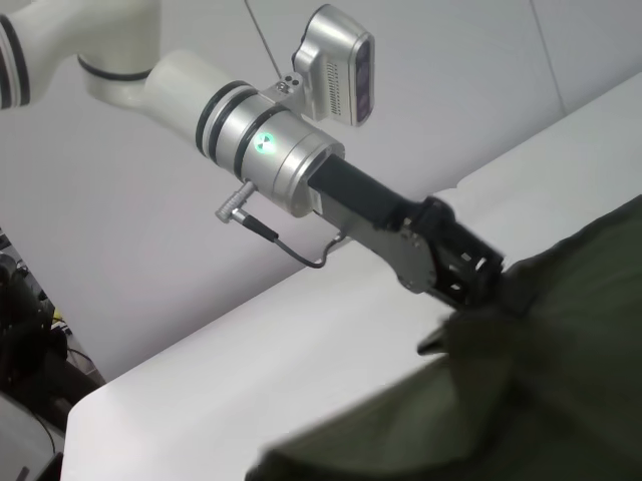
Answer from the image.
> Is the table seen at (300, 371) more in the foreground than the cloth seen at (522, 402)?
No.
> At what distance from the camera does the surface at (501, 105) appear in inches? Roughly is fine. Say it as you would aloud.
Thirty-six inches.
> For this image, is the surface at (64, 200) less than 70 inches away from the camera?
Yes.
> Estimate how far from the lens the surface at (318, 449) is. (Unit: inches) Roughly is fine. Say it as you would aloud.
Eighteen inches.
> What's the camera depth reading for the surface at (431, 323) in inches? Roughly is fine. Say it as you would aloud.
Twenty-three inches.
